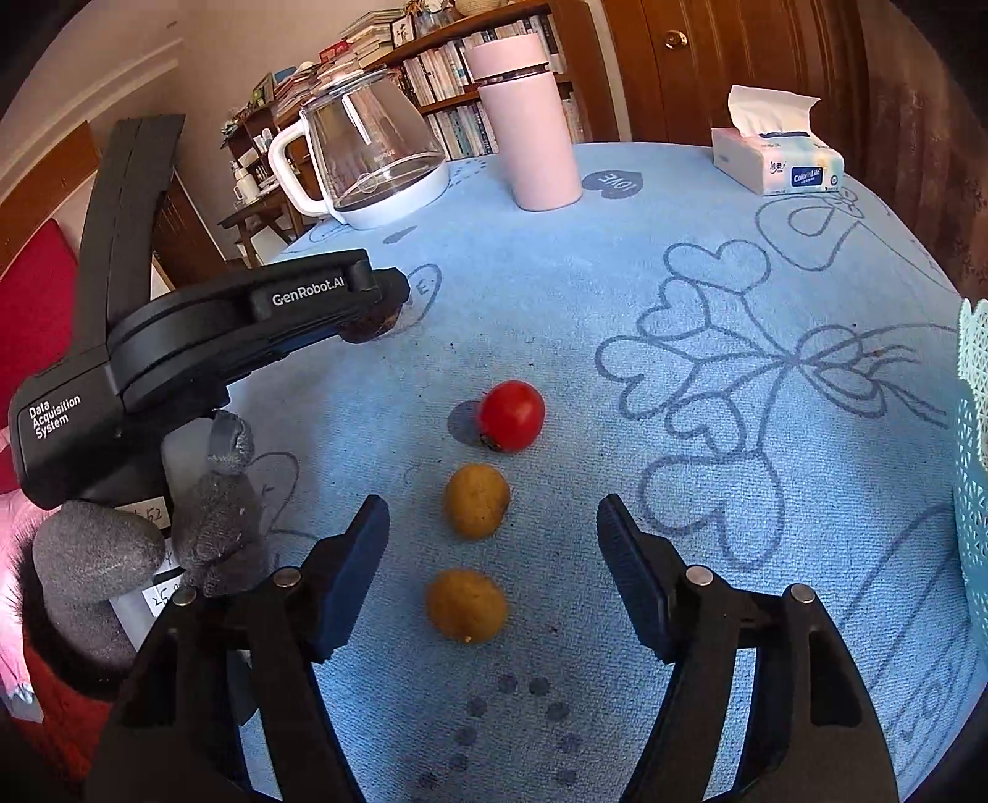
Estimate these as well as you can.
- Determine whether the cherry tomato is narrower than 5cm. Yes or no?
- yes
